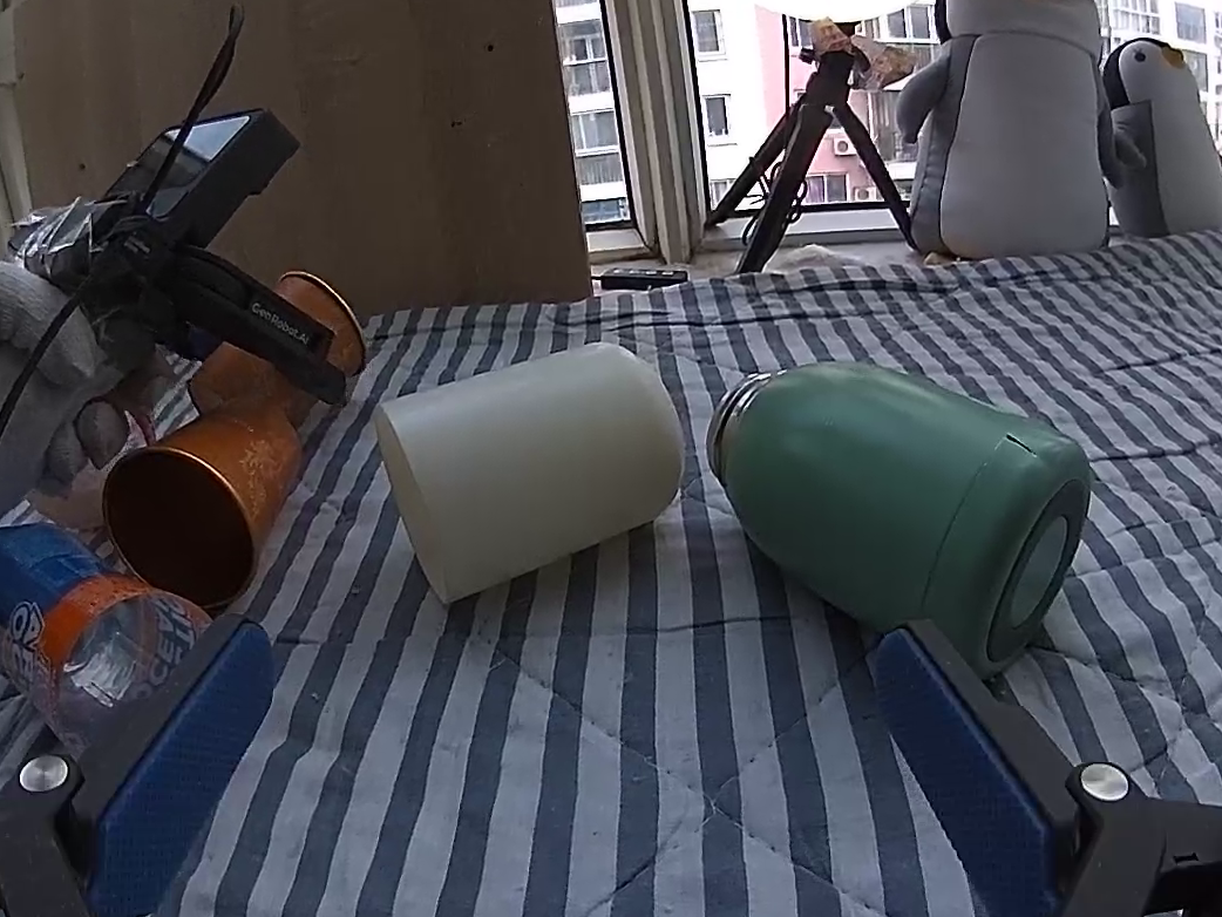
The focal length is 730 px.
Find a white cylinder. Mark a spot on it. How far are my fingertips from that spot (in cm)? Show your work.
Where the fingertips would meet: pixel (579, 610), depth ~ 12.9 cm
White cylinder: pixel (511, 469), depth ~ 22.6 cm
Ahead = object depth - fingertip depth = 22.6 - 12.9 = 9.7 cm
Right of the fingertips ~ -2.0 cm
Down from the fingertips ~ -1.8 cm
Straight-line distance = sqrt(ahead**2 + right**2 + down**2) = sqrt(9.7**2 + (-2.0)**2 + (-1.8)**2) = 10.1 cm
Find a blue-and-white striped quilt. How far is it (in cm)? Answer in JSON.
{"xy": [583, 840], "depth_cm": 15.8}
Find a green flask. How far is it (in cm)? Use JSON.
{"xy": [909, 501], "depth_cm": 17.1}
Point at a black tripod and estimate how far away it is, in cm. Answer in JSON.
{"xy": [792, 141], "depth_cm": 48.2}
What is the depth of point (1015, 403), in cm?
30.6
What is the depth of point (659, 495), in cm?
25.5
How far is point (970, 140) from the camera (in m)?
0.483
